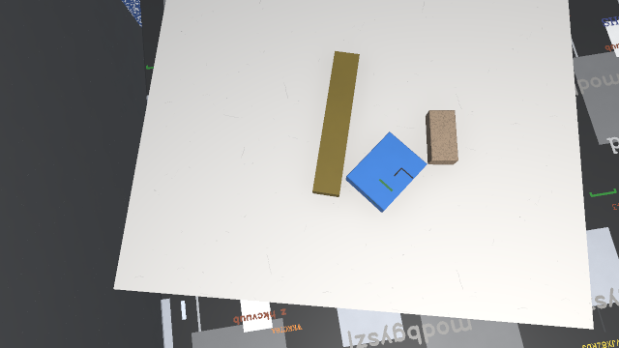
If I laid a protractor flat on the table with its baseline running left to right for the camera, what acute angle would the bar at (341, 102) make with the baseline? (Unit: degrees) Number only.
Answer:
81
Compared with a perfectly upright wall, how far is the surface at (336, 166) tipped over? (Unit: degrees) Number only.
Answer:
90
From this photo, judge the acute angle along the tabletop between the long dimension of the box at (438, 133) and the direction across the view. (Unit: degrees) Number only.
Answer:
89
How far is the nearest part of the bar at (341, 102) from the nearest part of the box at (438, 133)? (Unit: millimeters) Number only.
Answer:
92
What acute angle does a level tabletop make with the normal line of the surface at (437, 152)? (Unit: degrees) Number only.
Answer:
89
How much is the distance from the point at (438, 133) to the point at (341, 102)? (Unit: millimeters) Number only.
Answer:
121
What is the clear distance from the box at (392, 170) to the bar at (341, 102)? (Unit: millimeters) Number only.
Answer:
5
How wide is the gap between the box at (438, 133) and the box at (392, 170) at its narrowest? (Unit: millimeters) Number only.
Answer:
7
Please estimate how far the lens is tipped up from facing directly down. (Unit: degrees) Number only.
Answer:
14
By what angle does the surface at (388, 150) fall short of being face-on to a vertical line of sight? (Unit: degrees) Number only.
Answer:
0
